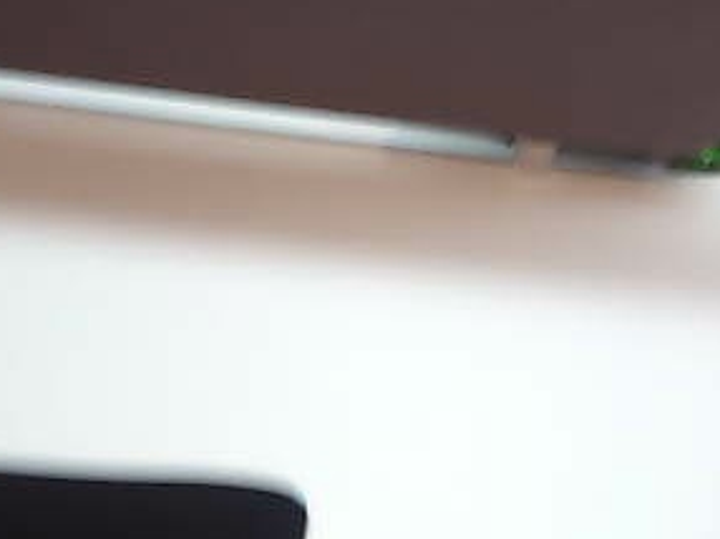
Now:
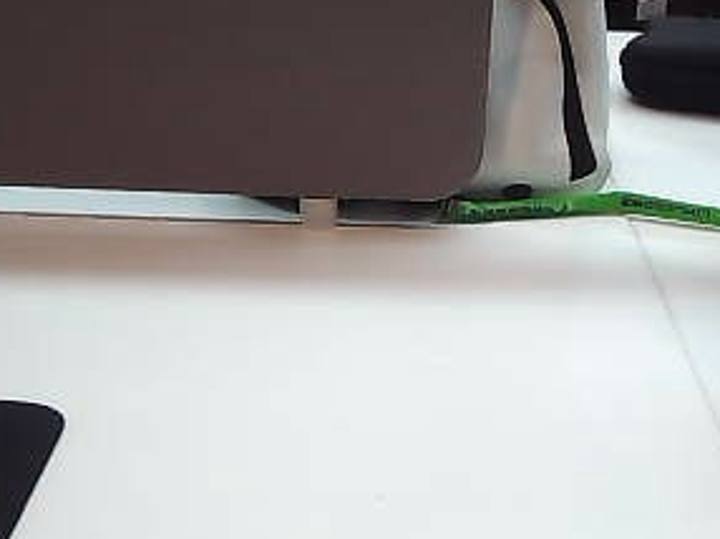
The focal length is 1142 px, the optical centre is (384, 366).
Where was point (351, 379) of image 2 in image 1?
[607, 451]
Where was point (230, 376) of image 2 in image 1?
[471, 437]
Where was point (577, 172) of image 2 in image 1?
out of view
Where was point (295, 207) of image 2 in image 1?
[506, 145]
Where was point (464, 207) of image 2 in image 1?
[702, 157]
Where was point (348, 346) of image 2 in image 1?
[595, 390]
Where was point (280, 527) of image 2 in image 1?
out of view
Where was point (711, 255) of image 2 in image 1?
out of view
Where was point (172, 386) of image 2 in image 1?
[409, 449]
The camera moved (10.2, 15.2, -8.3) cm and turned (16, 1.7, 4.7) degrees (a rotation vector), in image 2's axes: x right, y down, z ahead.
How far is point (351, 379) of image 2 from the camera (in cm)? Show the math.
Match in image 1: (607, 451)
Lens distortion: small
With the camera's turn undone = (607, 451) rotated by (-16, -1.7, -4.7) degrees = (604, 767)
Parallax in y = 767 - 379 = 388 px
Pixels from centre = 767 - 366 = 401 px
Depth = (focal length * move down - pixels from centre * move ahead) / parallax = (1142 * 15.2 - 401 * (-8.3)) / 388 = (17358.4 - (-3328.3)) / 388 = 20686.7 / 388 = 53.3 cm
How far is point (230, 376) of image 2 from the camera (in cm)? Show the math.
Match in image 1: (471, 437)
Lens distortion: small
With the camera's turn undone = (471, 437) rotated by (-16, -1.7, -4.7) degrees = (460, 764)
Parallax in y = 764 - 376 = 388 px
Pixels from centre = 764 - 366 = 398 px
Depth = (focal length * move down - pixels from centre * move ahead) / parallax = (1142 * 15.2 - 398 * (-8.3)) / 388 = (17358.4 - (-3303.4)) / 388 = 20661.8 / 388 = 53.3 cm
